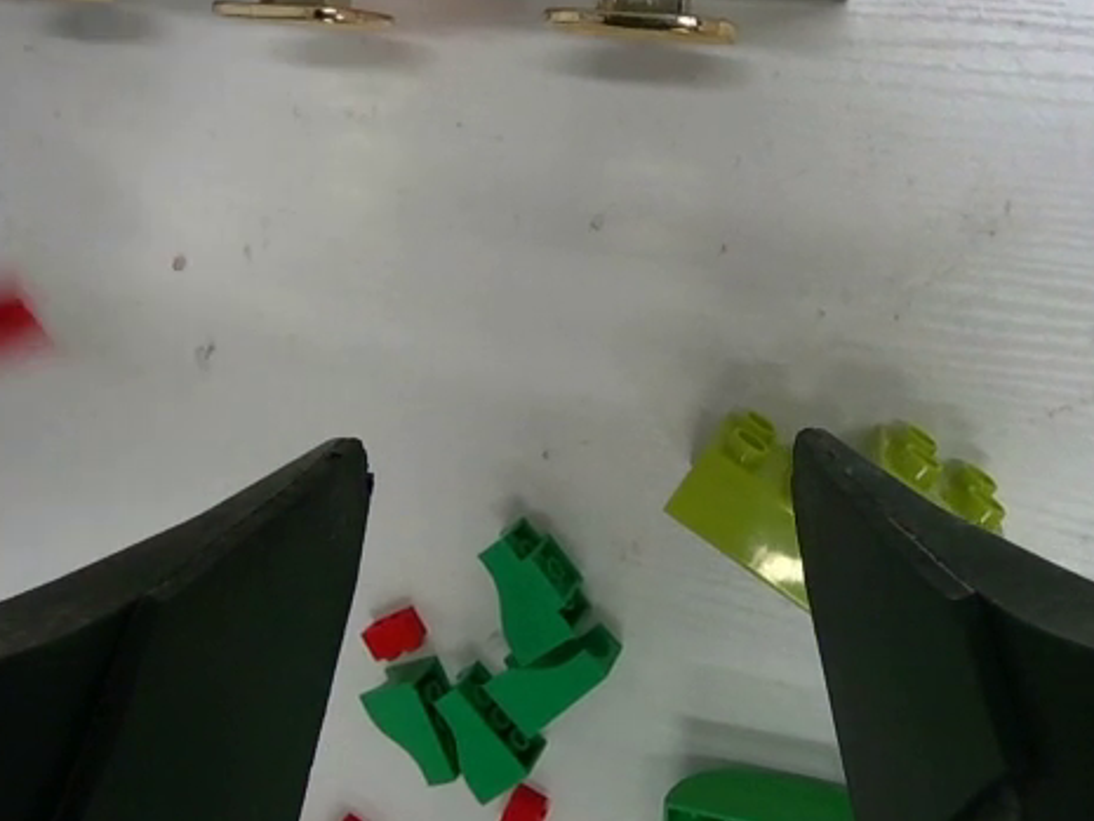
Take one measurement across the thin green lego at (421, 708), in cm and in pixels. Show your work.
Actual size ≈ 2.9 cm
Edges: (389, 672), (456, 748)
Size in pixels = sqrt((456 - 389)^2 + (748 - 672)^2) = 101 px
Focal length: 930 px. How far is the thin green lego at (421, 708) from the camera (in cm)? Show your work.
Distance = focal length * actual size / size in pixels = 930 * 2.9 / 101 = 26.7 cm
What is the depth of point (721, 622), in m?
0.246
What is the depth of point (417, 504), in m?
0.266
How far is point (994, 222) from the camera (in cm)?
20.9
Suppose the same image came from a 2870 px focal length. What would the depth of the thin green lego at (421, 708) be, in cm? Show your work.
Distance = focal length * actual size / size in pixels = 2870 * 2.9 / 101 = 82.4 cm
